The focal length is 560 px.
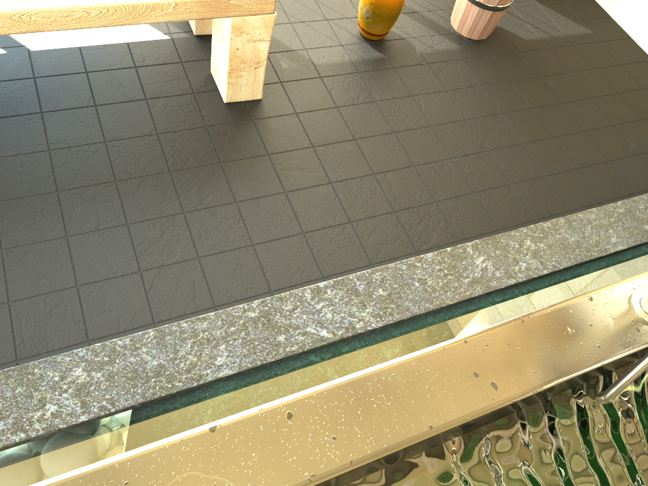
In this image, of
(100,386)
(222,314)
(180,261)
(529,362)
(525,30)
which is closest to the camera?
(529,362)

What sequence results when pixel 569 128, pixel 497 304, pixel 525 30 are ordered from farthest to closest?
pixel 525 30, pixel 569 128, pixel 497 304

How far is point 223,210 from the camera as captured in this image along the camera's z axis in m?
1.63

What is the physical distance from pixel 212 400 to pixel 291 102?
41.7 inches

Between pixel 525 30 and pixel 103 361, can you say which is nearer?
pixel 103 361

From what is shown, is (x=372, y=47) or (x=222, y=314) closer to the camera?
(x=222, y=314)

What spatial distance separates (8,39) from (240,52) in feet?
2.60

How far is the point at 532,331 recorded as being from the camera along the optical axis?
71 centimetres

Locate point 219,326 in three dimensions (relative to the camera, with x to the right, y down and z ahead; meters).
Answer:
(-0.25, 0.22, 1.34)

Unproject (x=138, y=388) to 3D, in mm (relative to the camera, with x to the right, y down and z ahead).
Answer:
(-406, 336, 1227)

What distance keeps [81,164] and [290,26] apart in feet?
3.24

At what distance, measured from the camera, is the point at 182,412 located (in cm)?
128

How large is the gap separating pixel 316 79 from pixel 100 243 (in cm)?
97

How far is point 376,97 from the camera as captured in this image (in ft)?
6.68

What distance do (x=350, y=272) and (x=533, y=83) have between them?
1250mm

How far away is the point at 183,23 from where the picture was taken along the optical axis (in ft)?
6.74

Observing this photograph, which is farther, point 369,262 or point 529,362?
point 369,262

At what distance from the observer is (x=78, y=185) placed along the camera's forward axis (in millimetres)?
1580

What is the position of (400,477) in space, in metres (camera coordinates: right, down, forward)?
(0.09, 0.30, 0.69)

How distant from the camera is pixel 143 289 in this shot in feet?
4.74

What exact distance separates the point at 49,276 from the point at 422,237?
1044 mm

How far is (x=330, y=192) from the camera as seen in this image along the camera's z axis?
1.75 m

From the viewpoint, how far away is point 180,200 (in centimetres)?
162
